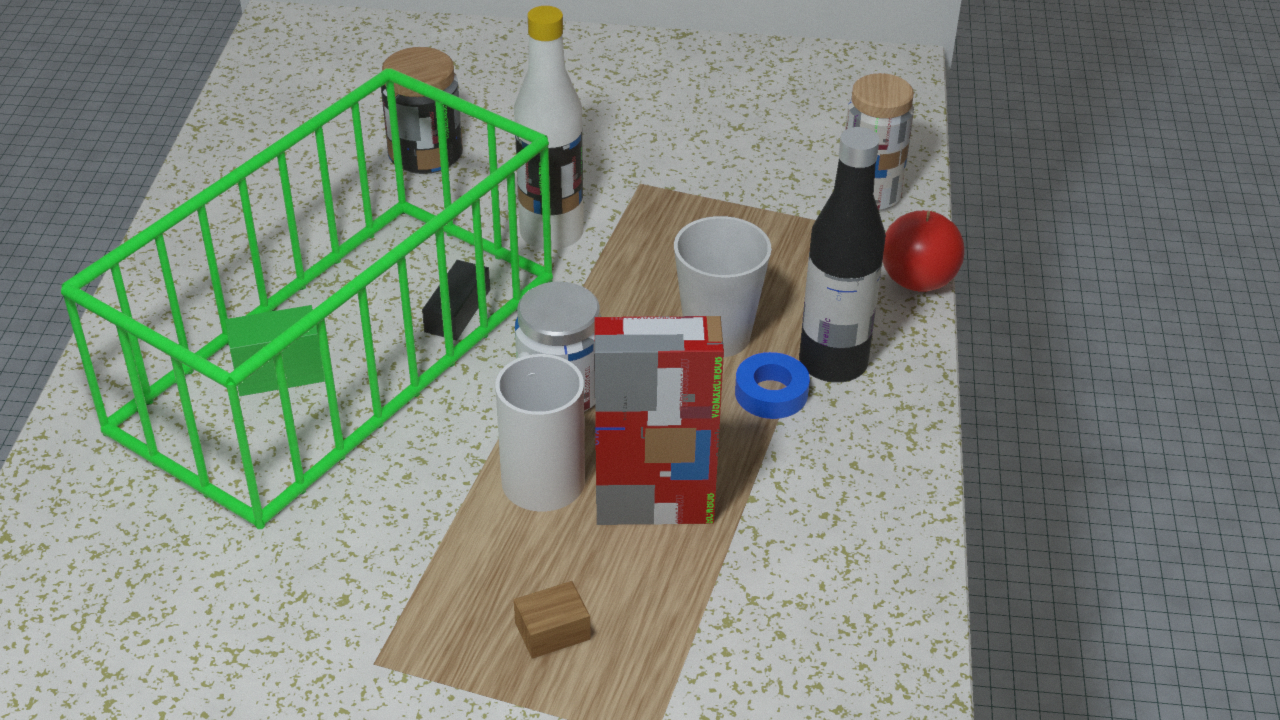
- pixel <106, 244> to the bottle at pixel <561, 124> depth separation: 1.4 m
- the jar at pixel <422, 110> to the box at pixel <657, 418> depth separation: 0.4 m
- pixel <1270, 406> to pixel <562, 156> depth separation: 1.2 m
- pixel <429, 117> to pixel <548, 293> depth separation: 0.2 m
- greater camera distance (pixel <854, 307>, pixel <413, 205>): pixel <413, 205>
